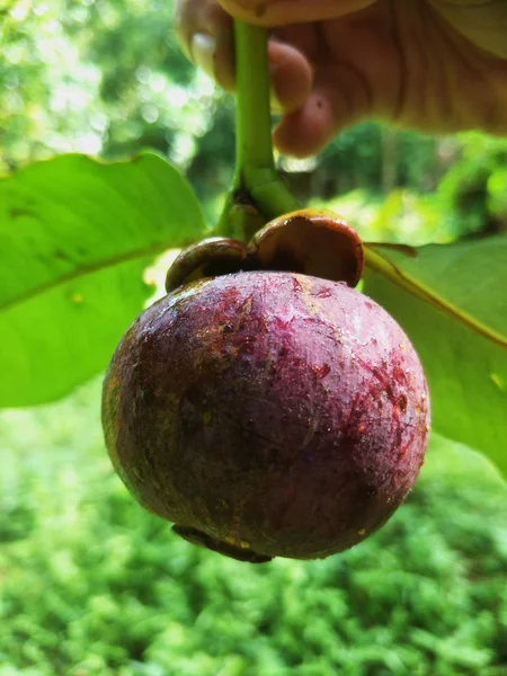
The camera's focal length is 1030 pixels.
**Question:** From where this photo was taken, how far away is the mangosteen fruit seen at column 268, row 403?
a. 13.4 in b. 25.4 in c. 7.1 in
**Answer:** c

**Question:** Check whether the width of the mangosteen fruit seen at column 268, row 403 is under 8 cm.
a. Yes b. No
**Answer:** a

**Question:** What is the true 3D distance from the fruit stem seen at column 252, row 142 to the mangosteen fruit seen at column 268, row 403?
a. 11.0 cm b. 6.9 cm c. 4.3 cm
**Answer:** b

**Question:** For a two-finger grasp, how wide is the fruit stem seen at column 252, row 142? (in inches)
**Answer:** 0.3 in.

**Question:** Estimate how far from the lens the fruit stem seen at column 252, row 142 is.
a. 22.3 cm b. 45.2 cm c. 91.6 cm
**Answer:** a

